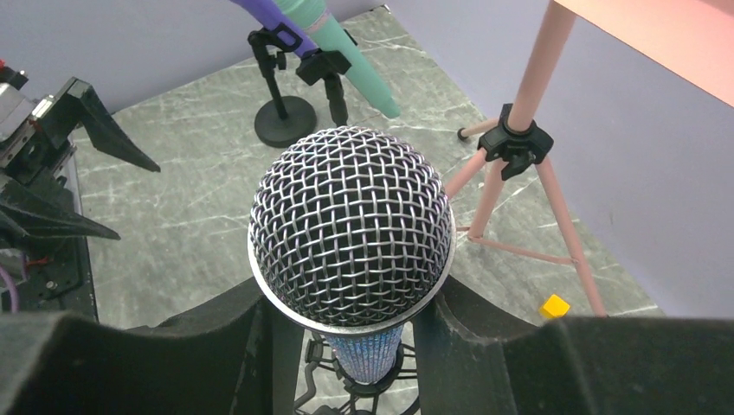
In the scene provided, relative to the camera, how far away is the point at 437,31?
2.347ft

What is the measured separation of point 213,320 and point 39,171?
430 millimetres

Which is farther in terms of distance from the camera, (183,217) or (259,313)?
(183,217)

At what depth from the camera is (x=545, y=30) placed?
241 mm

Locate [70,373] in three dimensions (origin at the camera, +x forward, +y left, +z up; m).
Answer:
(0.038, 0.031, -0.017)

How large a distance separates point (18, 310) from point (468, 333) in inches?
29.61

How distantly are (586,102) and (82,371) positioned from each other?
555 mm

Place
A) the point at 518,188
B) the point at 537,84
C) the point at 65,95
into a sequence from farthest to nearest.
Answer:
1. the point at 518,188
2. the point at 65,95
3. the point at 537,84

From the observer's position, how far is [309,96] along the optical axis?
28.90 inches

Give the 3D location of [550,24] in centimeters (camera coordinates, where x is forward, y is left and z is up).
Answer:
(23.6, -11.2, 11.5)

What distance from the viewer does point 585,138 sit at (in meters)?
0.506

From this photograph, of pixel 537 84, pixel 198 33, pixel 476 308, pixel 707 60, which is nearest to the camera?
pixel 476 308

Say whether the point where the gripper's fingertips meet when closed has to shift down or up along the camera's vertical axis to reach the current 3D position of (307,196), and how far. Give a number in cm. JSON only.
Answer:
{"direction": "up", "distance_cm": 2.1}

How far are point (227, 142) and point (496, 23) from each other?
0.500m

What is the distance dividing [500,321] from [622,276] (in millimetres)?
563

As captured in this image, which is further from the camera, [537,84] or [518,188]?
[518,188]

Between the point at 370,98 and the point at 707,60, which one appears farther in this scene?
the point at 370,98

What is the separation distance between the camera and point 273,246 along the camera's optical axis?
0.287 feet

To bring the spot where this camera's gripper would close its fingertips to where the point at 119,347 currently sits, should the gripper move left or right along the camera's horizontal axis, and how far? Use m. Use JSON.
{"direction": "left", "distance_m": 0.024}

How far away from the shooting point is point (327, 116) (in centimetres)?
70.6

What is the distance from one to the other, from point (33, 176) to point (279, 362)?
419mm

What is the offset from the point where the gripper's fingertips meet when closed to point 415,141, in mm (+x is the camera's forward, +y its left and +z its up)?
(516, -79, 133)

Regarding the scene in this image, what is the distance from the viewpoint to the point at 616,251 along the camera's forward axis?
537 millimetres

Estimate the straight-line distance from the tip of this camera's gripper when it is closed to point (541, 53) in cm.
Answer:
20.0

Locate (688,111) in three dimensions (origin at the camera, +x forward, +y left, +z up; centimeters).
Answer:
(37.4, -31.7, 9.6)

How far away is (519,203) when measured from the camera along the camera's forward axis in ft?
1.941

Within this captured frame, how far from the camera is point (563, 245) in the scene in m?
0.555
